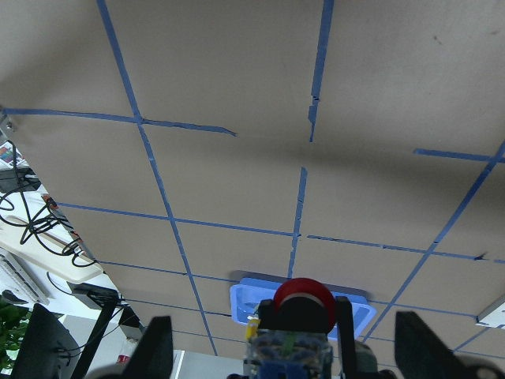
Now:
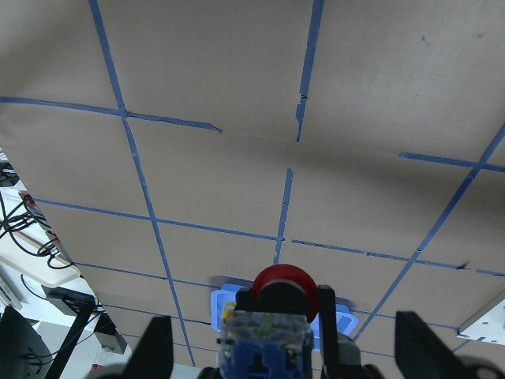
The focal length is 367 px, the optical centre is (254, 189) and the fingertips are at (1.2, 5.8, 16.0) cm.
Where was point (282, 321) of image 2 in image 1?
[303, 340]
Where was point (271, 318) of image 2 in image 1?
[293, 337]
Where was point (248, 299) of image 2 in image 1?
[270, 312]
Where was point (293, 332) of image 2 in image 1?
[314, 351]
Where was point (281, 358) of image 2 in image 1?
[304, 377]
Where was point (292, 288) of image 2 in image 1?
[311, 302]
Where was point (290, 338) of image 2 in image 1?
[312, 358]
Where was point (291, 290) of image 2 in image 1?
[310, 303]
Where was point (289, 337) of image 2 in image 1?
[311, 357]
